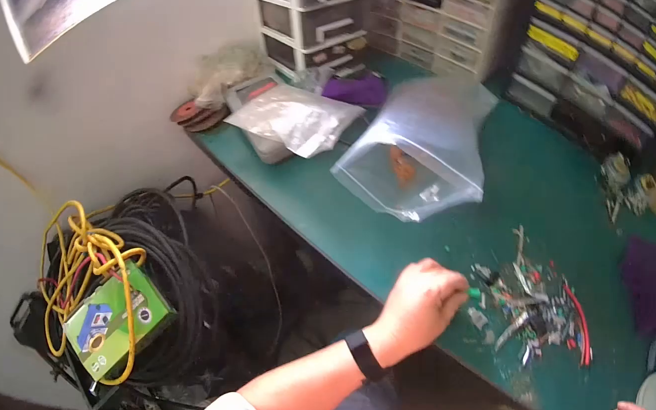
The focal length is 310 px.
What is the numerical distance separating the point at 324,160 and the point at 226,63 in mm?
367

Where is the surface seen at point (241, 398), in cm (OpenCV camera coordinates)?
(-10.5, 21.6, 28.8)

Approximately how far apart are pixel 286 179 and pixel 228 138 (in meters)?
0.17

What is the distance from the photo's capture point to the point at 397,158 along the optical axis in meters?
0.49

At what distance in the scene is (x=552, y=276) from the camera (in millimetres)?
363

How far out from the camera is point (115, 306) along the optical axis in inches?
13.79

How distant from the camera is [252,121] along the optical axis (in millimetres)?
496

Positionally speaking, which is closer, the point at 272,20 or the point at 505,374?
the point at 505,374

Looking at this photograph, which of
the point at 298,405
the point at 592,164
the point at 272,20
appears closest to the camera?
the point at 298,405

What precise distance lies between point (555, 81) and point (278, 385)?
0.75m

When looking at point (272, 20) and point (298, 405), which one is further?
point (272, 20)

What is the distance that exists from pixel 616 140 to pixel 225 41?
947mm

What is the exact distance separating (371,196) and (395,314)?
17.1cm

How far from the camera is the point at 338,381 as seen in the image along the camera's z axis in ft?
0.96

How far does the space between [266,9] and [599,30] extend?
730mm

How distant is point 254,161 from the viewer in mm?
519

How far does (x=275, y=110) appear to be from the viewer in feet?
1.58

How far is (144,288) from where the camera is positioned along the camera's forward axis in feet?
1.22

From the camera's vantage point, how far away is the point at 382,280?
0.41 metres

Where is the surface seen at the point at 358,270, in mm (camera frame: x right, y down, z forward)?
(42, 91, 422)

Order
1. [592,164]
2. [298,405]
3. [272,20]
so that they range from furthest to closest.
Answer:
[272,20] → [592,164] → [298,405]

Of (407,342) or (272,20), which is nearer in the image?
(407,342)

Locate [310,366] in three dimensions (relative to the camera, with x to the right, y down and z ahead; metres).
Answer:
(-0.024, 0.177, 0.305)
